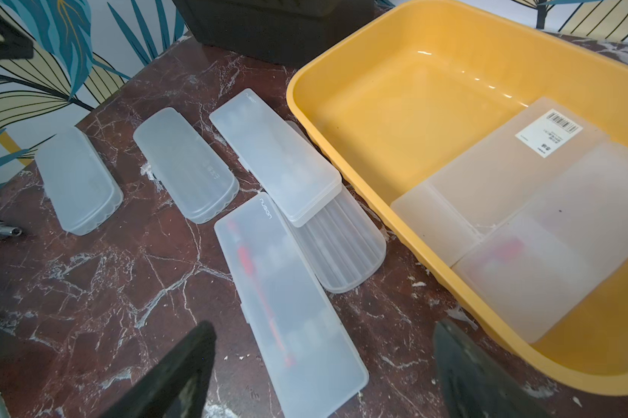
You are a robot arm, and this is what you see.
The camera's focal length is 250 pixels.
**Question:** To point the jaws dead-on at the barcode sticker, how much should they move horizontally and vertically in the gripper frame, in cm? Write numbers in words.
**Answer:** right twenty-two centimetres and up two centimetres

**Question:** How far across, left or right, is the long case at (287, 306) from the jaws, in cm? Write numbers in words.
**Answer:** left three centimetres

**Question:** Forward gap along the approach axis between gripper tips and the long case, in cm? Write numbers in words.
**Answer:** ten centimetres

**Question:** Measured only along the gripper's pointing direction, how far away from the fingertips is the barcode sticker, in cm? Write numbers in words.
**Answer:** nineteen centimetres

